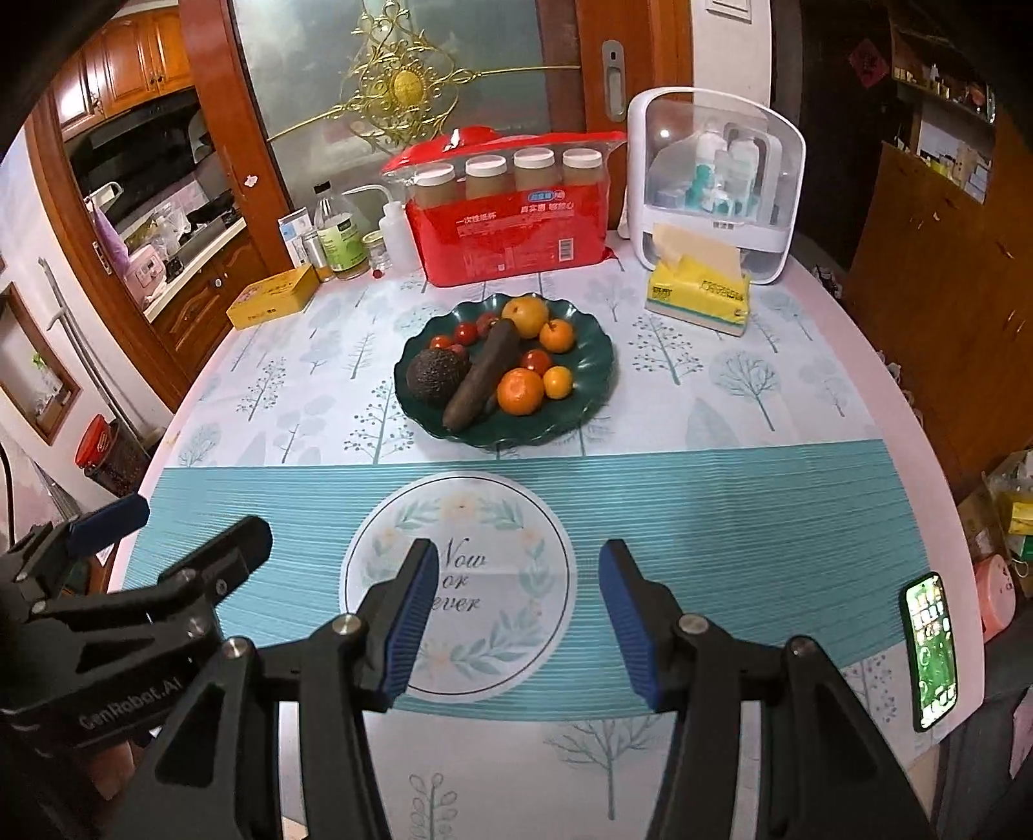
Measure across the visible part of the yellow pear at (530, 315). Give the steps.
Actual size: about 4.9 cm
Edge pixels: (513, 298), (543, 328)
Size in pixels = sqrt((543 - 513)^2 + (328 - 298)^2) = 42 px
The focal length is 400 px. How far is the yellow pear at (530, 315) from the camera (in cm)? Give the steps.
Distance from the camera = focal length * actual size / size in pixels = 400 * 4.9 / 42 = 46.7 cm
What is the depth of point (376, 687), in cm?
6.1
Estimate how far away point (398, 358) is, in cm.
47.6
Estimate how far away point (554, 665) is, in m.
0.255
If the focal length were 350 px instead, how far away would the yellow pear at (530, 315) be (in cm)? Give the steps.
Distance from the camera = focal length * actual size / size in pixels = 350 * 4.9 / 42 = 40.8 cm
